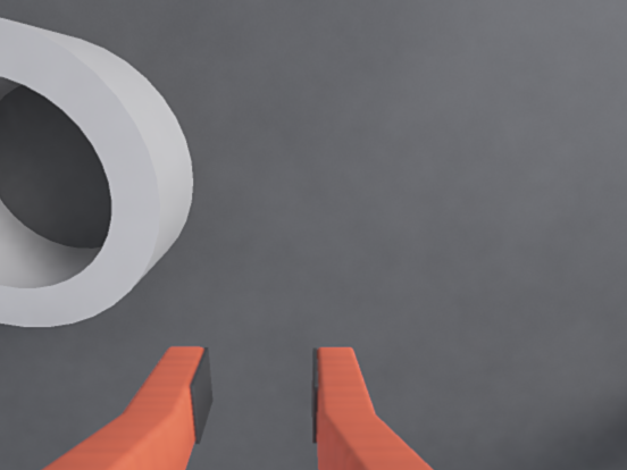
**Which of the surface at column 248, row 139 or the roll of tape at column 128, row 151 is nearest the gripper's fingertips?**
The roll of tape

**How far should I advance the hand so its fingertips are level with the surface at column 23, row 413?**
Approx. 11.5 centimetres

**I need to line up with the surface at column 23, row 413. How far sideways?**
Left: 15.2 centimetres

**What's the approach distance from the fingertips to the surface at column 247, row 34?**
Approx. 11.3 centimetres

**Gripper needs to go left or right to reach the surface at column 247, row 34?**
Left

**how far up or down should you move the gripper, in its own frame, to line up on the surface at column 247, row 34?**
Up: 8.8 centimetres

